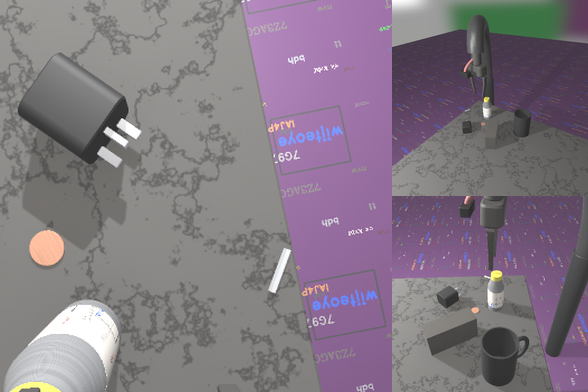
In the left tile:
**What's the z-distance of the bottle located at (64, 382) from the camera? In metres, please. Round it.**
approx. 0.15 m

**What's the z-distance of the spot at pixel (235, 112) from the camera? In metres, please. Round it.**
approx. 0.27 m

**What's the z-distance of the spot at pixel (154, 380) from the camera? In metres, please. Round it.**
approx. 0.25 m

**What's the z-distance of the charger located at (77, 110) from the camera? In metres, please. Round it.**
approx. 0.21 m

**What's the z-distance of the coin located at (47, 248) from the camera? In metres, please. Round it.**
approx. 0.25 m

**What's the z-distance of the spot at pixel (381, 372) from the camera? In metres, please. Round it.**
approx. 0.92 m

